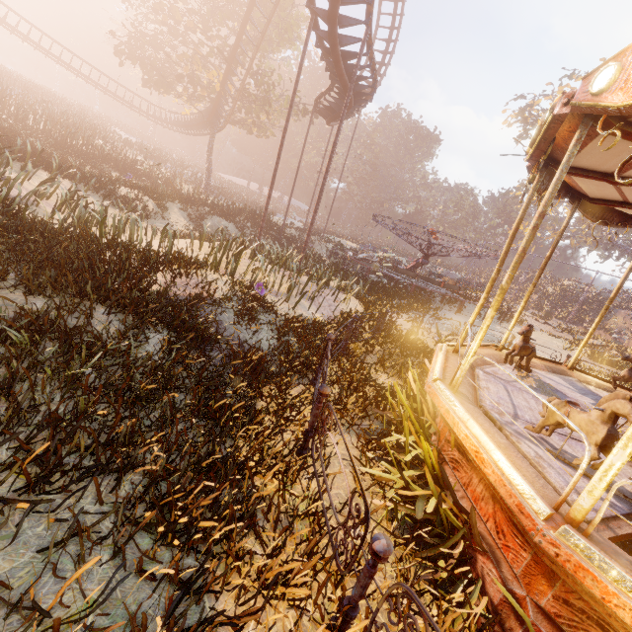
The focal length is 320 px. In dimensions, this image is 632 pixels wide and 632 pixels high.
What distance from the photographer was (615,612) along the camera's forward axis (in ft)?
6.67

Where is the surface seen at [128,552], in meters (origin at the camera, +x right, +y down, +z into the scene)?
(-1.44, 1.81, 2.42)

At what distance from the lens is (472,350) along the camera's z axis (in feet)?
13.4

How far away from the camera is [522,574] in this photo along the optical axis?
113 inches

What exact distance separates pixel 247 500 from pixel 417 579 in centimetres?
197

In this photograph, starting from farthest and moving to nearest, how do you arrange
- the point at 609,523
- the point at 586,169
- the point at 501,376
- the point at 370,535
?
the point at 501,376 → the point at 586,169 → the point at 370,535 → the point at 609,523

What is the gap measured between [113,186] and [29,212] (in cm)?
912

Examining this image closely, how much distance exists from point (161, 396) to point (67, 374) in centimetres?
107

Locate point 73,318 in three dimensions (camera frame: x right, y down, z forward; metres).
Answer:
(-3.61, 0.04, 4.70)

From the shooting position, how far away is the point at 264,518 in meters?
3.14

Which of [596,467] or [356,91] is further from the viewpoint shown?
[356,91]

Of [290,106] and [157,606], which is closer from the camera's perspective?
[157,606]

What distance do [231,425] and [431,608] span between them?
3115 mm

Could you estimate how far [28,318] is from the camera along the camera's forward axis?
13.1 feet

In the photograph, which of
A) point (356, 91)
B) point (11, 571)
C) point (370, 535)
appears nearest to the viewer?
point (11, 571)

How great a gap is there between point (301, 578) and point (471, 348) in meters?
3.14

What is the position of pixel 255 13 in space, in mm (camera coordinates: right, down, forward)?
(-4847, -24155, 25219)

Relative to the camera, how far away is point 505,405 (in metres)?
4.59

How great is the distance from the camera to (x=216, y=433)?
4.50 m

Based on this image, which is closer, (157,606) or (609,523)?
(157,606)

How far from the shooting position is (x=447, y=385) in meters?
4.39

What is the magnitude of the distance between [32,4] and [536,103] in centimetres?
10635

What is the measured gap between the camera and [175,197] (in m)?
19.9
